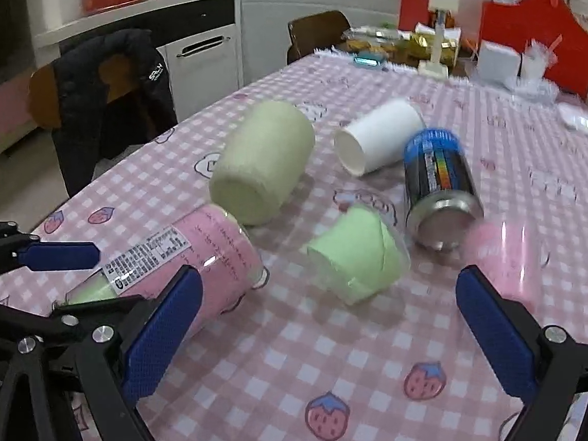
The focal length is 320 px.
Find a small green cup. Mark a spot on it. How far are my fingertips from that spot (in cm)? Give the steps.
Where the fingertips would meet: at (331, 267), depth ≈ 12.9 cm
Small green cup: at (360, 256), depth ≈ 19.5 cm
Ahead = object depth - fingertip depth = 19.5 - 12.9 = 6.6 cm
Right of the fingertips ≈ 1.9 cm
Down from the fingertips ≈ 1.2 cm
Total distance = √(ahead² + right² + down²) = √(6.6² + 1.9² + 1.2²) = 7.0 cm
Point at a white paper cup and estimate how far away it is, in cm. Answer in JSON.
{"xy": [378, 143], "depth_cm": 32.1}
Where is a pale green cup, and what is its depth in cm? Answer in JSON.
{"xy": [262, 169], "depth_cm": 24.6}
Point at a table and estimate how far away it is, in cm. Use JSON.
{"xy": [381, 359], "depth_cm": 18.5}
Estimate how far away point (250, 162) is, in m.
0.246
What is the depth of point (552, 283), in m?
0.229
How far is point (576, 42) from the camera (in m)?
0.683
